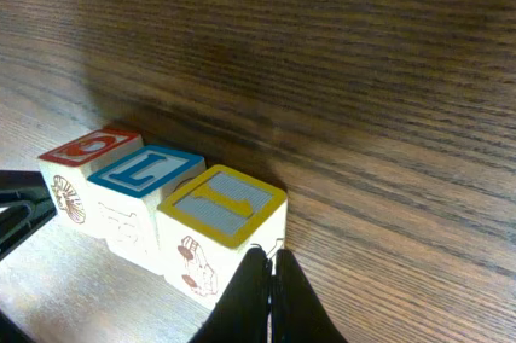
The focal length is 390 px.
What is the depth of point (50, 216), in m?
0.17
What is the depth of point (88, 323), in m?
0.29
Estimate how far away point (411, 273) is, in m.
0.11
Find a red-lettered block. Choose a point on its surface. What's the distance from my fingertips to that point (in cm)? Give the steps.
Where the fingertips would meet: at (267, 268), depth ≈ 9.5 cm
Red-lettered block: at (69, 163), depth ≈ 13.8 cm
Forward = object depth − fingertip depth = 13.8 − 9.5 = 4.3 cm
Right of the fingertips ≈ -7.0 cm
Down from the fingertips ≈ -2.1 cm
Straight-line distance = √(forward² + right² + down²) = √(4.3² + (-7.0)² + (-2.1)²) = 8.5 cm
